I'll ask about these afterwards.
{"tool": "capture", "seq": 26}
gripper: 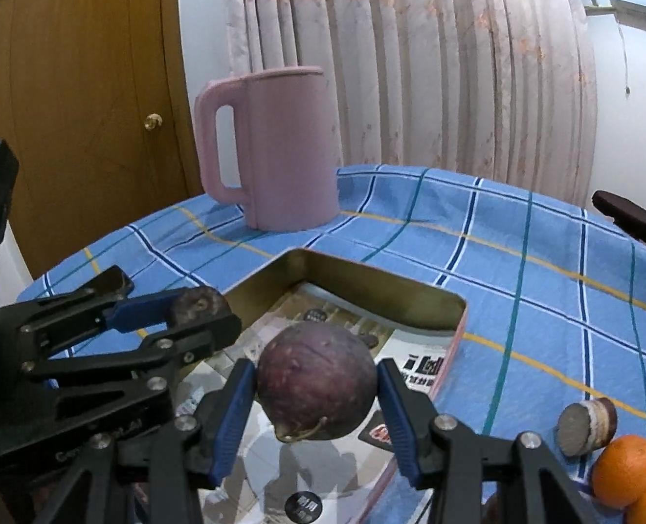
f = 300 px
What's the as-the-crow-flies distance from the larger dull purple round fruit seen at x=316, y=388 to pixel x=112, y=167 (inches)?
approx. 41.8 inches
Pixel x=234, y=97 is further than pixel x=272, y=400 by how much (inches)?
approx. 8.5 inches
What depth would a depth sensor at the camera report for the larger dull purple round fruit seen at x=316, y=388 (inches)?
approx. 3.6 inches
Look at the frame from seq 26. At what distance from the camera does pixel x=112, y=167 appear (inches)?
approx. 31.2 inches
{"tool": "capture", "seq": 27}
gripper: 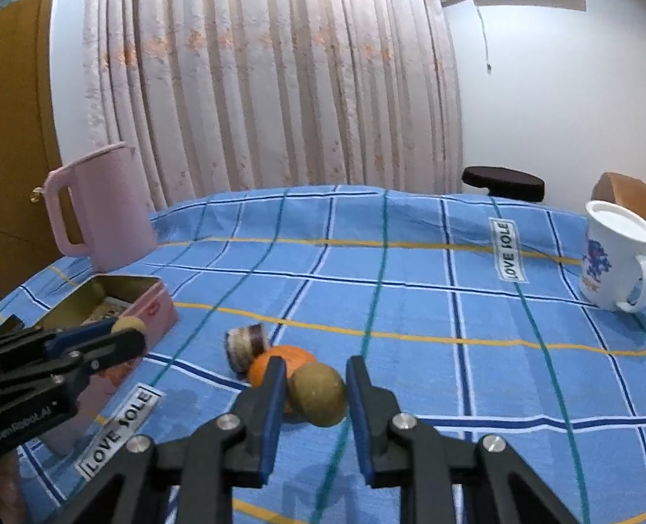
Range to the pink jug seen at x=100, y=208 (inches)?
approx. 15.8 inches
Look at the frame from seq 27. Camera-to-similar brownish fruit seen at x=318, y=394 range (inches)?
approx. 4.3 inches
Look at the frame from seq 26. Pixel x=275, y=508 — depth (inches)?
approx. 4.3 inches
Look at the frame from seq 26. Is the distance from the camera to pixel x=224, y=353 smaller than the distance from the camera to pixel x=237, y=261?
yes
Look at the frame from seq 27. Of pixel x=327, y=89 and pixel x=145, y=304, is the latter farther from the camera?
no
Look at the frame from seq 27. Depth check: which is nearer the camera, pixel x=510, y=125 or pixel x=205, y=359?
pixel x=205, y=359
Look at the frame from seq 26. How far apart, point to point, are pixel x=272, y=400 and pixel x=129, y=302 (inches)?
approx. 4.0 inches
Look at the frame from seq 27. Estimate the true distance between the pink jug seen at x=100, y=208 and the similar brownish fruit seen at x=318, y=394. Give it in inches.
approx. 19.6 inches
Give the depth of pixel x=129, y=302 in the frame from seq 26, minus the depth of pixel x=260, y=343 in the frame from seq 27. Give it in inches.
-2.5 inches
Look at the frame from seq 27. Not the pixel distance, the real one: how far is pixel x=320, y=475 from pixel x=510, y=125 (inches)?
approx. 102.7 inches
